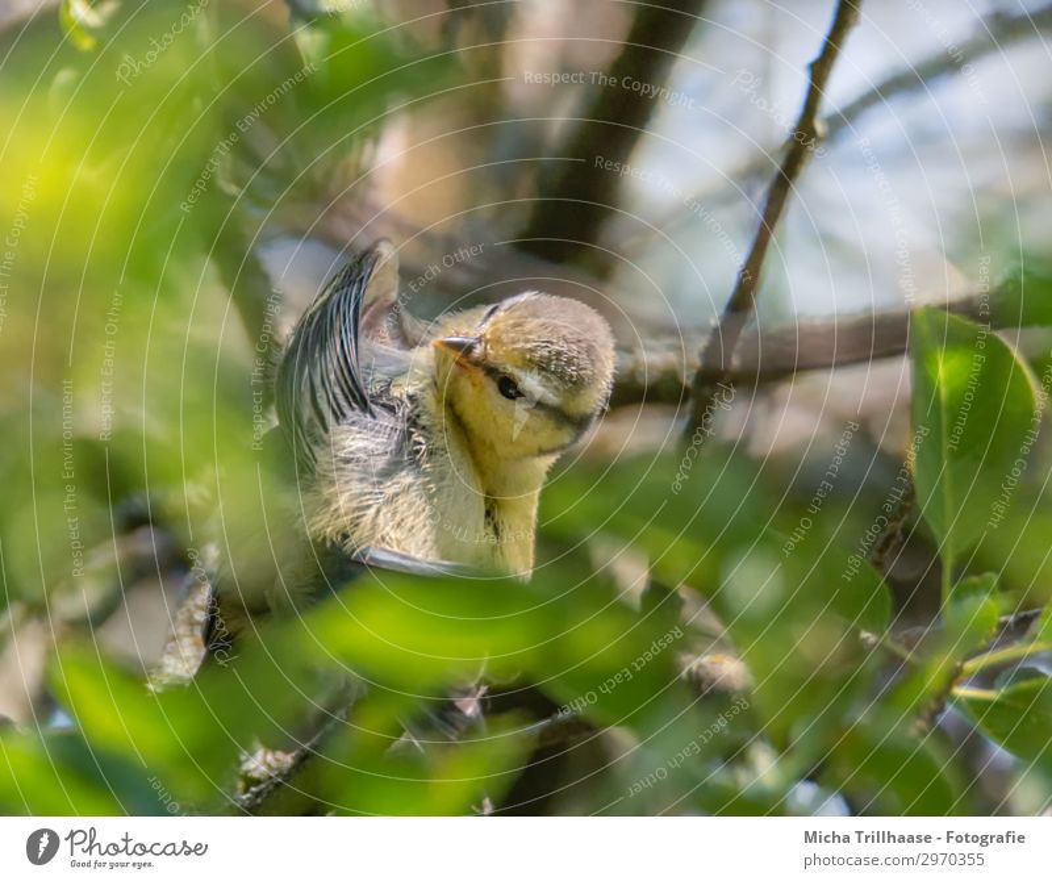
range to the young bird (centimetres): 26.0
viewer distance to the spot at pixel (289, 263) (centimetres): 25.3
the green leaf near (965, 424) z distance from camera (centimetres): 25.4
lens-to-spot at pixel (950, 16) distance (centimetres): 27.6
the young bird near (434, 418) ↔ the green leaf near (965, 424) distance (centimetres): 8.0
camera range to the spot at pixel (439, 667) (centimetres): 24.3
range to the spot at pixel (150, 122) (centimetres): 24.8
